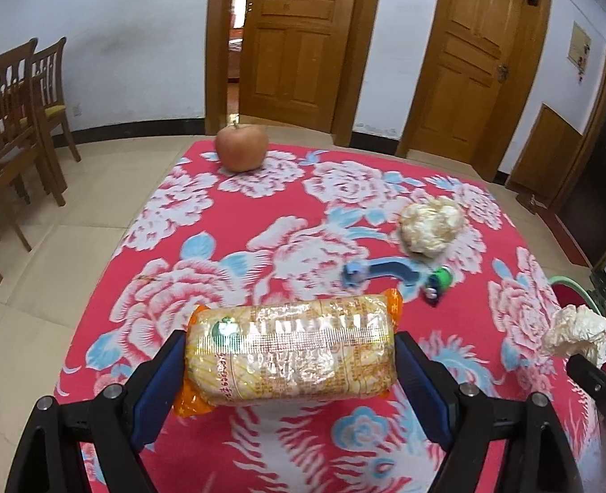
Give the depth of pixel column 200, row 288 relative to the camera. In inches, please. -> 8.4 inches
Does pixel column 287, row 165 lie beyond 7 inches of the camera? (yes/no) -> yes
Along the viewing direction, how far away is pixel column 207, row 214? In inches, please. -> 11.1 inches
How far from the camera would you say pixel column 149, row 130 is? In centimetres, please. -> 162.9 centimetres
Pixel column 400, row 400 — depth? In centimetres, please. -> 16.4 centimetres
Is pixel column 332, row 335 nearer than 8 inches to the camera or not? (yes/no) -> yes
